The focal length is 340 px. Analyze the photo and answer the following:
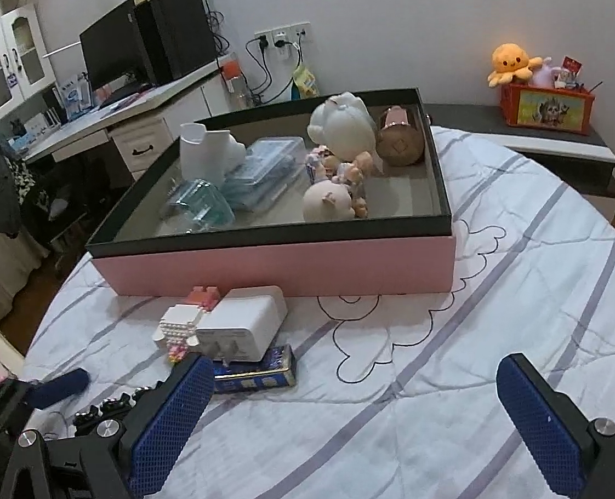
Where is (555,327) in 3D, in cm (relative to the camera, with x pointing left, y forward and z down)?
(-14.2, 15.3, 4.5)

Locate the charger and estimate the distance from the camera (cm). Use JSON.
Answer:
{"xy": [245, 321], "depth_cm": 18.0}

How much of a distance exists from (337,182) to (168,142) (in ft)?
3.350

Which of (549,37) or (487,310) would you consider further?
(549,37)

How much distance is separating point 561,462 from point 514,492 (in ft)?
0.266

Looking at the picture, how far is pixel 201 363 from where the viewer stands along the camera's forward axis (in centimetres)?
10.4

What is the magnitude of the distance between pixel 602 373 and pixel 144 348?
29.9 centimetres

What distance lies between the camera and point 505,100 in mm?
984

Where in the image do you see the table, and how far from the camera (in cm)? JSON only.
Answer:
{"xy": [469, 352], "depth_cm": 16.2}

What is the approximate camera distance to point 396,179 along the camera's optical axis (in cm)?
29.5

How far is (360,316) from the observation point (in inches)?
7.94

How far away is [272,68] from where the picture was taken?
1.296 meters

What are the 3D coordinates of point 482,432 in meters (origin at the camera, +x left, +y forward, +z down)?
(-0.081, 0.129, 0.088)

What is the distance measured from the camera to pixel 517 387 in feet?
0.271

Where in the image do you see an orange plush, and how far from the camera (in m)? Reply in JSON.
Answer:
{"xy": [513, 59], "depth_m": 0.836}

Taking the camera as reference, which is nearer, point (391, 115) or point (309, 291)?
point (309, 291)

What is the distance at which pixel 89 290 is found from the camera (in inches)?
11.47

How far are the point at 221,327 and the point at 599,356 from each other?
0.217 m

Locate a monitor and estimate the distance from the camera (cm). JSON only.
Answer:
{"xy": [114, 49], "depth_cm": 122.7}

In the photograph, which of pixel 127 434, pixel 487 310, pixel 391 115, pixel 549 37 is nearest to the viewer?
pixel 127 434

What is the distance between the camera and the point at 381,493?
12.3 cm
